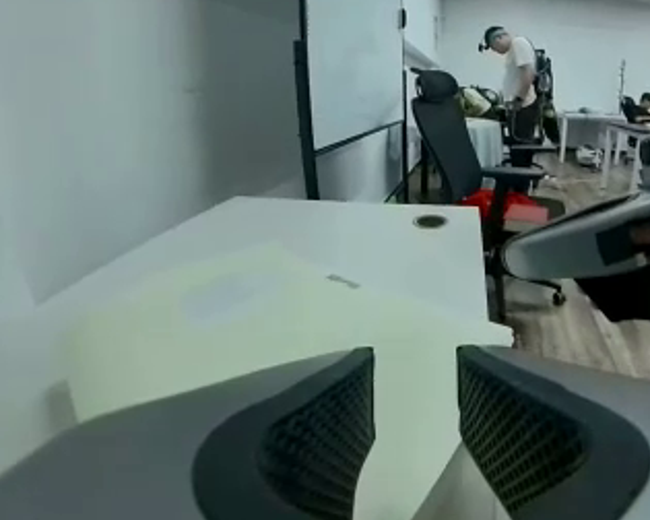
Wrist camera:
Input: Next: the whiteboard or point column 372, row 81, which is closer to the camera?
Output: whiteboard
